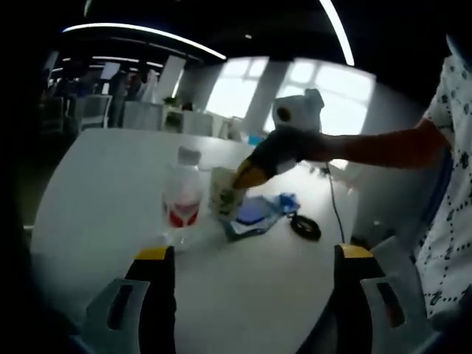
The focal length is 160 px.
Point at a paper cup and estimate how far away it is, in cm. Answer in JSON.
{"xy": [226, 198], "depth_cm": 23.6}
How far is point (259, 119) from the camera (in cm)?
307.1
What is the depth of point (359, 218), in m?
1.951
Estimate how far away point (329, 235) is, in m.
0.465
